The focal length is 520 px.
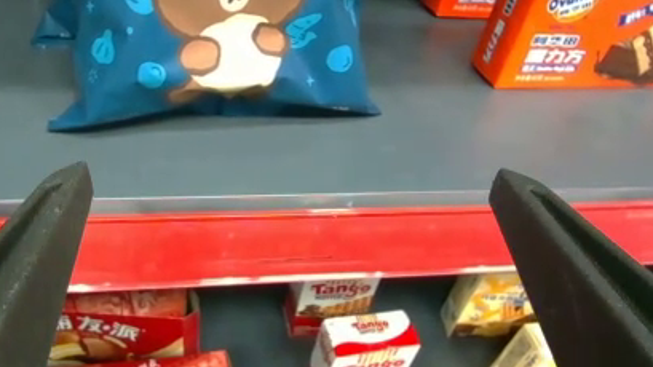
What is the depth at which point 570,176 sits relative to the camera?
34.0cm

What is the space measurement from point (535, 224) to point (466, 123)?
27.5cm

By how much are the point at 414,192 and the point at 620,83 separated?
0.820ft

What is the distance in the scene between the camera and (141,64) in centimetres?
28.3

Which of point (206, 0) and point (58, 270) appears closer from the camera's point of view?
point (58, 270)

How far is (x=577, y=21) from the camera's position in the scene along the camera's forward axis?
1.313 feet

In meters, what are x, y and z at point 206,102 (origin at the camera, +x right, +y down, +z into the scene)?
(-0.075, -0.050, 0.319)

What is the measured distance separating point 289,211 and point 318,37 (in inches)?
4.40

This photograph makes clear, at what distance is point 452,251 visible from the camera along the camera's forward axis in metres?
0.31

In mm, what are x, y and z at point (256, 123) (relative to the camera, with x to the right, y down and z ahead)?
(-46, -38, 331)

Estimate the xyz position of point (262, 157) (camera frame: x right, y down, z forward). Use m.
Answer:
(-0.038, -0.015, 0.304)

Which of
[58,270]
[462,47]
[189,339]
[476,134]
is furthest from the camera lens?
[189,339]

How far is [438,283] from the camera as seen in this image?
0.80 metres

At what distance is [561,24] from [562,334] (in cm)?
35.2

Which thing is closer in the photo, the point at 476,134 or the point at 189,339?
the point at 476,134

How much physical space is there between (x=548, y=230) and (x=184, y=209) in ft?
0.66

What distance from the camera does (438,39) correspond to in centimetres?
48.0

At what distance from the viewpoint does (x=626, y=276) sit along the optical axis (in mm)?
94

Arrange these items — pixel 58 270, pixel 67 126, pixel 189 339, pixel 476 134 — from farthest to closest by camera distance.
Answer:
pixel 189 339 > pixel 476 134 > pixel 67 126 > pixel 58 270

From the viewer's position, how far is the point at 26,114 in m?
0.30

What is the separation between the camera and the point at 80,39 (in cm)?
28.7

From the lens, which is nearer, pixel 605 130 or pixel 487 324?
pixel 605 130

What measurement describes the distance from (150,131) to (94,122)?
0.03 metres
